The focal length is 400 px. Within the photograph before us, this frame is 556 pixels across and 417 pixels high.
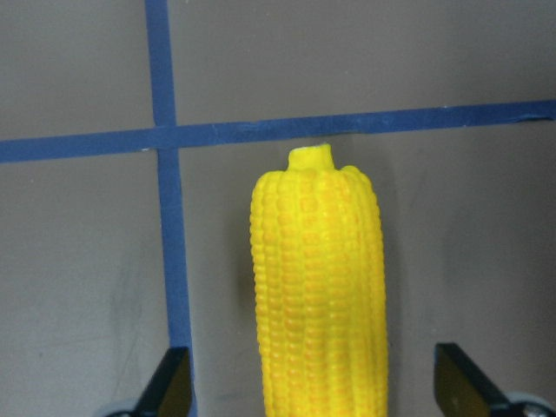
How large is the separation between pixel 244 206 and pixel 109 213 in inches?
2.40

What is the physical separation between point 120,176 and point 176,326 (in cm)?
7.3

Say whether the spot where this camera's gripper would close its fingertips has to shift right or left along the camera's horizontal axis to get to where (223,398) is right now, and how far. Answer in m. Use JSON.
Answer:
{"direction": "left", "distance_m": 0.038}

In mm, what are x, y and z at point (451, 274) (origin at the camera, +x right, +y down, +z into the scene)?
(82, 30, 191)

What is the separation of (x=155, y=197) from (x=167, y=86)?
0.167ft

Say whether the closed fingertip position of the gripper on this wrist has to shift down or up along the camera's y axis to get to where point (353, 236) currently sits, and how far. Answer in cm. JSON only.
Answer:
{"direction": "up", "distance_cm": 4.8}

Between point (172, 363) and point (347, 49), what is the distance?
152 mm

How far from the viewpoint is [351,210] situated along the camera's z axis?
15.1 centimetres

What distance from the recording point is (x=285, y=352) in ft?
0.498

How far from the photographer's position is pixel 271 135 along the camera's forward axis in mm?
186

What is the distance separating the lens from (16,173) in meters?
0.181

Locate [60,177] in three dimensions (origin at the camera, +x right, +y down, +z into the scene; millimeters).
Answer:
(-99, -15, 182)

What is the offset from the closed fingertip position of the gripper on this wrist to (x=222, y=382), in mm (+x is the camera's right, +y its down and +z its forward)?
(-38, 22, 26)

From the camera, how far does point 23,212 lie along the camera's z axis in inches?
7.12

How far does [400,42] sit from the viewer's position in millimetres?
188

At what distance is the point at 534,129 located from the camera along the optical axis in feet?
0.630

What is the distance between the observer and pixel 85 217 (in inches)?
7.17

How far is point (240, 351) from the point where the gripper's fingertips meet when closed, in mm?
40

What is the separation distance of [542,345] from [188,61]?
8.47 inches

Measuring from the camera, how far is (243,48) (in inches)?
7.28

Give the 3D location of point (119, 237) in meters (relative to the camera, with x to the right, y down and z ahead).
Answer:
(-0.072, 0.013, 0.183)

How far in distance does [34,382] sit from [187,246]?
0.093 m
